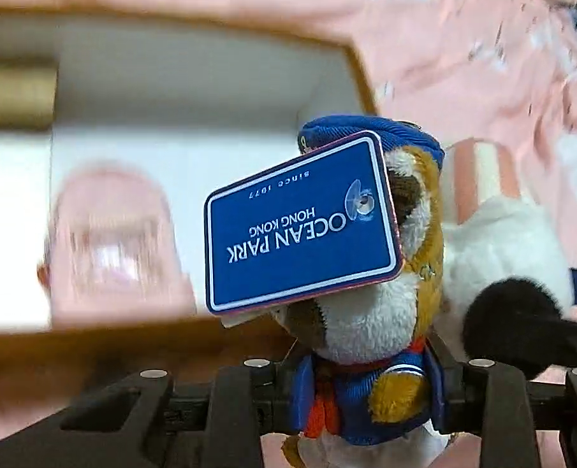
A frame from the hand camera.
(1) I'd like to know the distance between the point at (481, 216) and the open box at (155, 161).
Solution: 11.1in
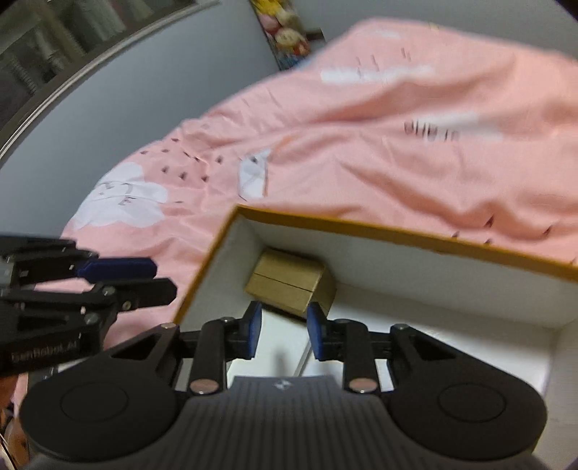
(2) I'd like to know the distance between the point at (355, 378) and the small tan box at (289, 285).
Solution: 6.1in
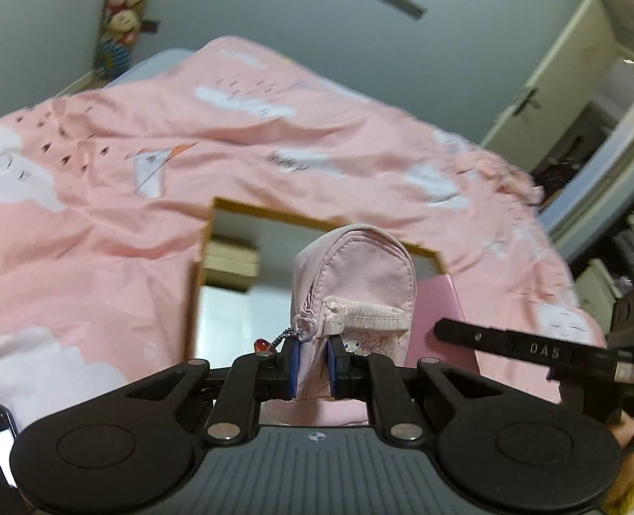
(3) I'd like to know the distance between the pink zip pouch at (356, 288) and the point at (435, 157).
Solution: 32.2in
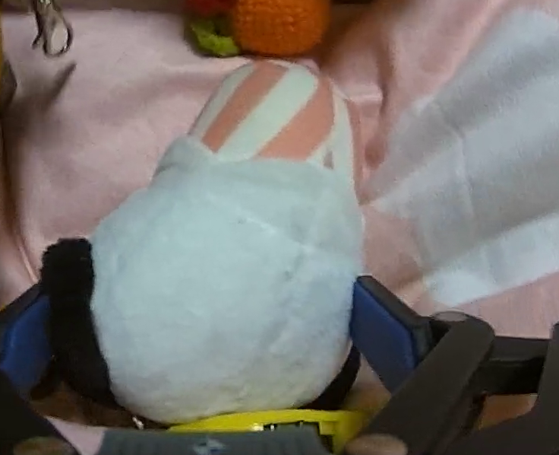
(4) I'd like to know the distance between the point at (317, 141) and the white plush at (237, 270).
Solution: 1.9in
